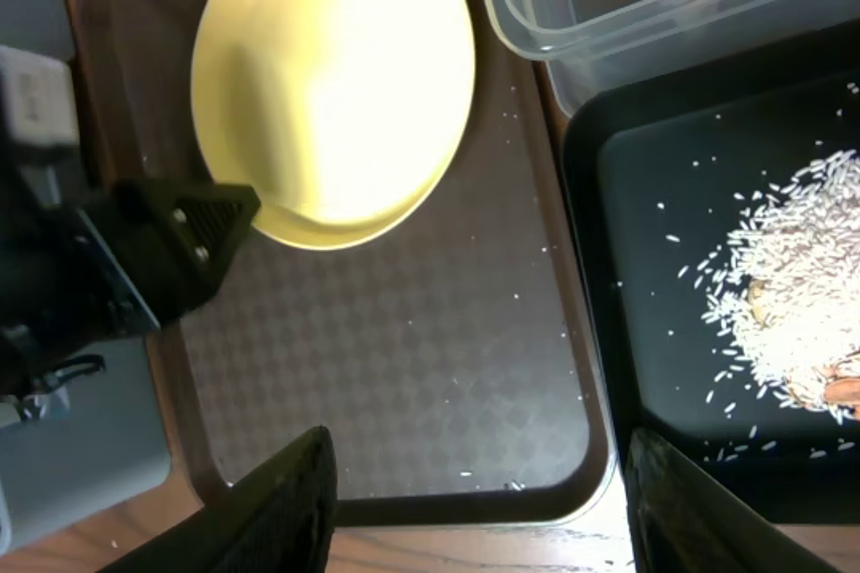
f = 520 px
Operator: How should the jaws travel relative to themselves to get to the shallow black rectangular plastic tray at pixel (742, 110)? In inches, please. Digits only. Use signs: + is right and up and forward.
Robot: (4.6, 1.8, 6.6)
